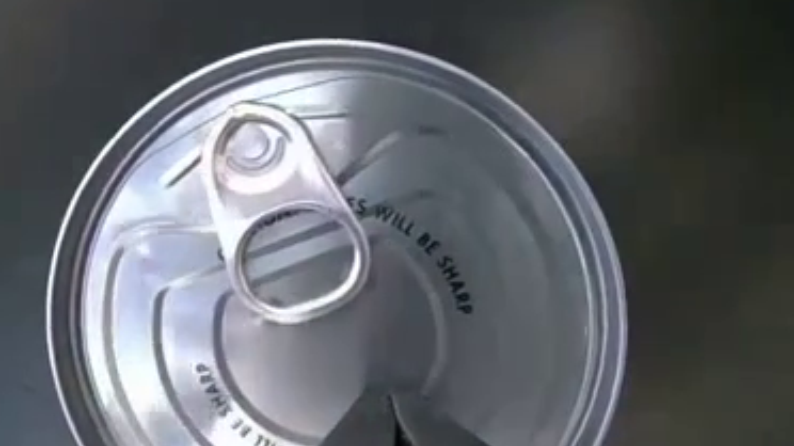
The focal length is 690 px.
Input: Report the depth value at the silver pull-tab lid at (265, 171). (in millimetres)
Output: 118 millimetres.
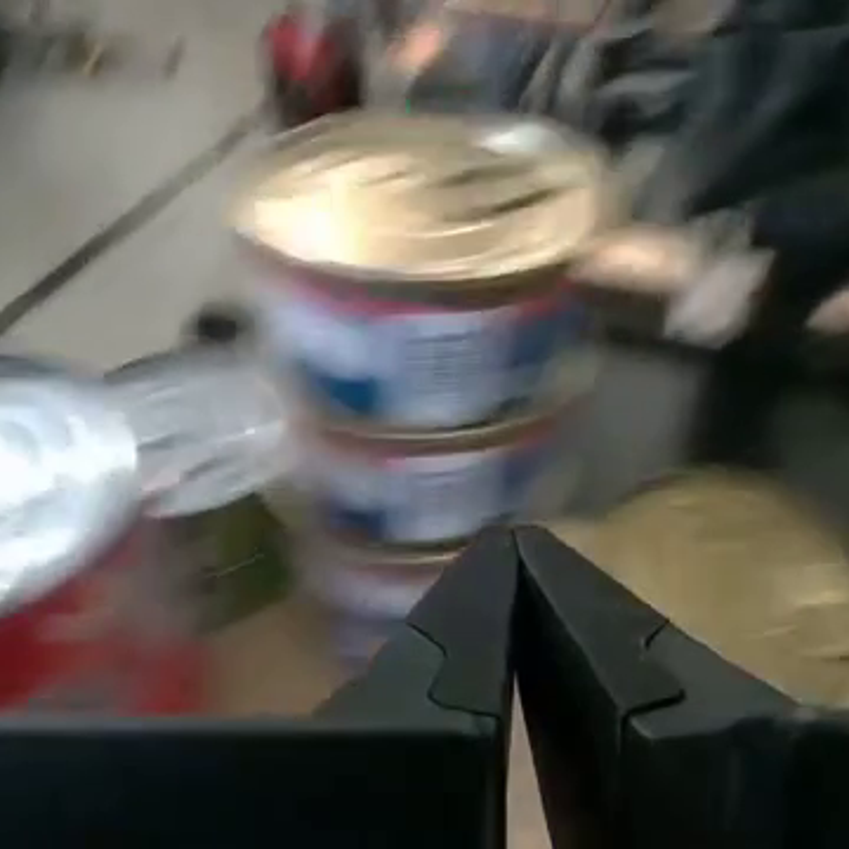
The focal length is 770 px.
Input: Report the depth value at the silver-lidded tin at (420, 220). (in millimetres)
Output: 159 millimetres.
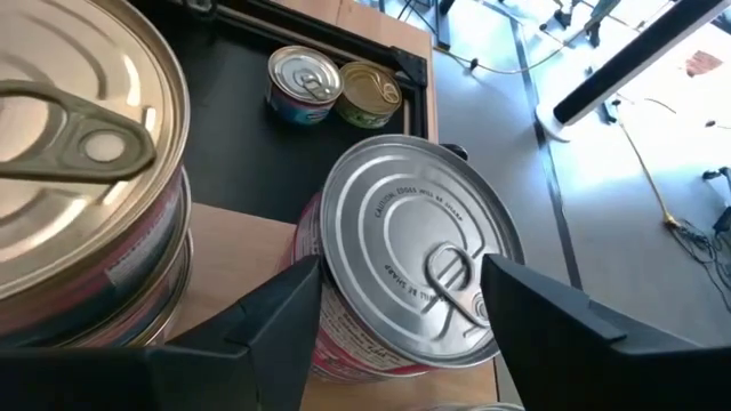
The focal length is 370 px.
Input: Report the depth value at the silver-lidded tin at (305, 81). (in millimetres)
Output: 420 millimetres.
